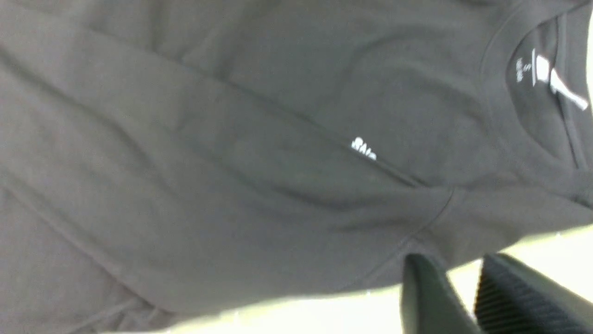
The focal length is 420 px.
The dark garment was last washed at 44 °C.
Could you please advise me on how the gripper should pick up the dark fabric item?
Pinch a fold gently, without snagging it.
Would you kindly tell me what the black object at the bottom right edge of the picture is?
It appears to be part of the gripper, with two dark fingers.
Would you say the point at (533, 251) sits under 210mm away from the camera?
No.
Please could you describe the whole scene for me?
A dark grey garment with some creases and folds fills most of the view, lying on a pale surface. It has a small white logo, and white printing shows inside the neckline at the upper right. Dark gripper fingers reach in from the bottom edge.
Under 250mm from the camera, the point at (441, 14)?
No.
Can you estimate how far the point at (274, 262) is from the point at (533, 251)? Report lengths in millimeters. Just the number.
199
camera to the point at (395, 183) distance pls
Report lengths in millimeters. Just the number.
339
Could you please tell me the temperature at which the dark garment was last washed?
44 °C
